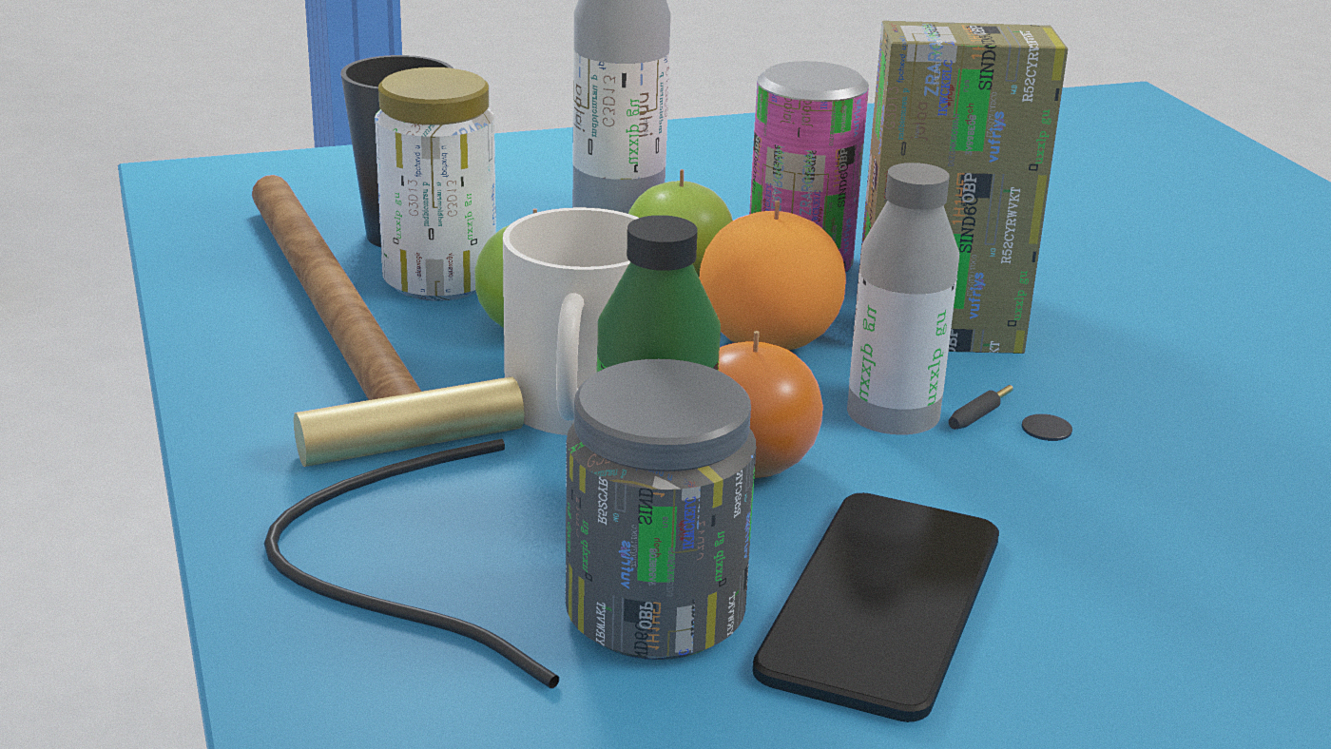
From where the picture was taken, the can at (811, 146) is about 1004 mm away.
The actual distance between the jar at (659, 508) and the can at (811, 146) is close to 392 mm.
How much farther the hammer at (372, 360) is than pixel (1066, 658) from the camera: 168 mm.
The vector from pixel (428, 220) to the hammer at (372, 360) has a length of 125 mm.
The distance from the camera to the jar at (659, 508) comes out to 669 mm.
